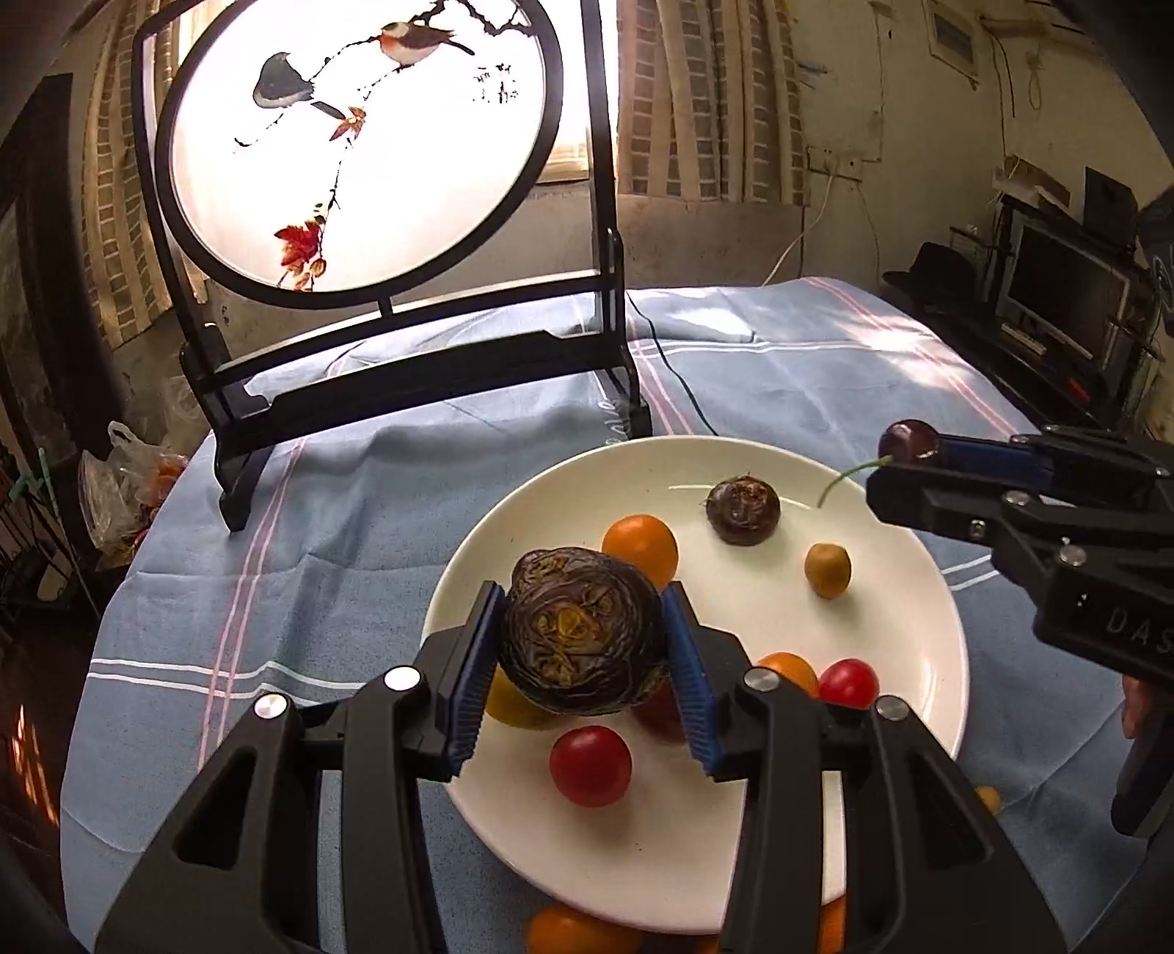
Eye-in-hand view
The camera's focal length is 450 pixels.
the white plate seen at [650, 859]–the red cherry tomato seen at [588, 759] distance: 5.2cm
the black stand seen at [246, 422]–the wrinkled dark fruit seen at [585, 647] distance: 37.7cm
width (the wrinkled dark fruit seen at [585, 647]): 3.8cm
which nearer the black stand seen at [246, 422] vs the red cherry tomato seen at [588, 759]: the red cherry tomato
the wrinkled dark fruit seen at [585, 647] or the white plate in front: the wrinkled dark fruit
